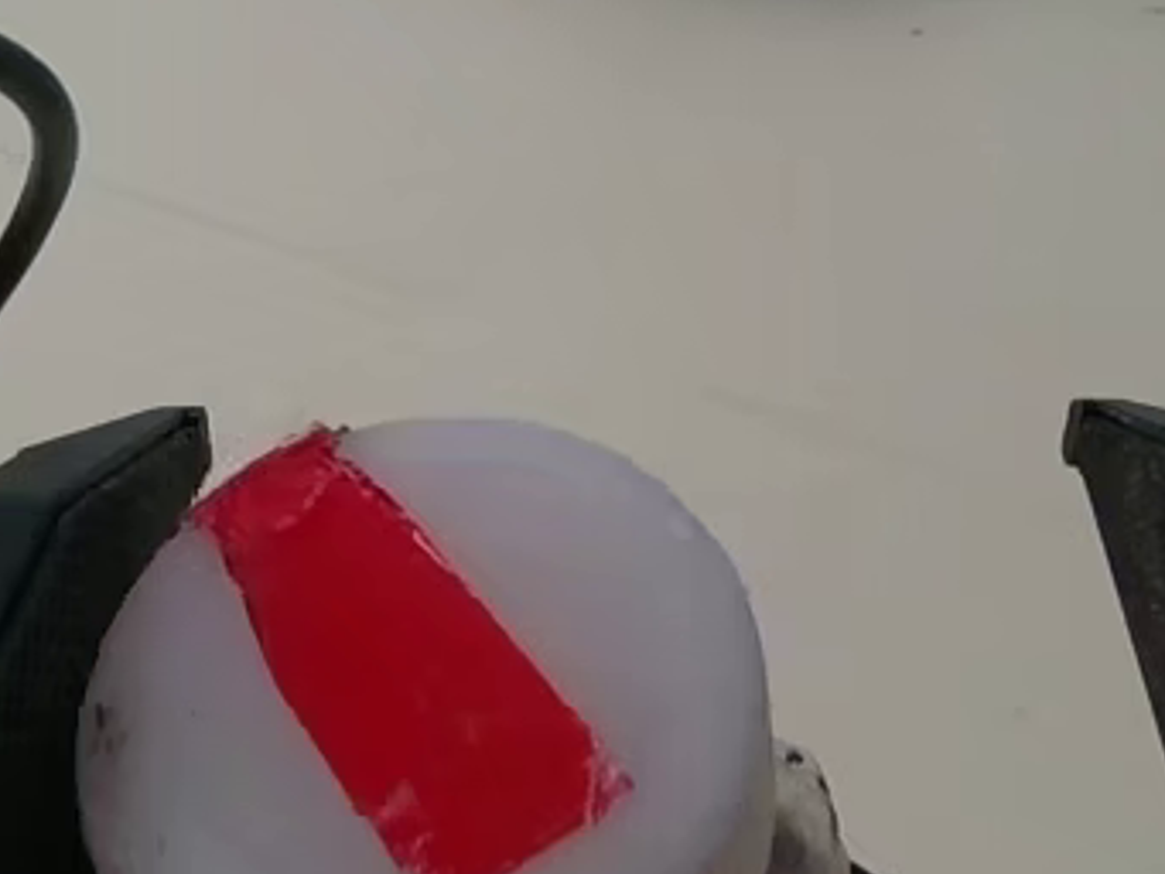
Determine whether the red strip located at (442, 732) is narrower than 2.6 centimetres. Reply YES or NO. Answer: YES
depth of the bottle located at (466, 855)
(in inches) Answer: 2.7 inches
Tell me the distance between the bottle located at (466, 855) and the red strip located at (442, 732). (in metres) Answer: 0.007 metres
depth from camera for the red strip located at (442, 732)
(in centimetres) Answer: 7.2 centimetres
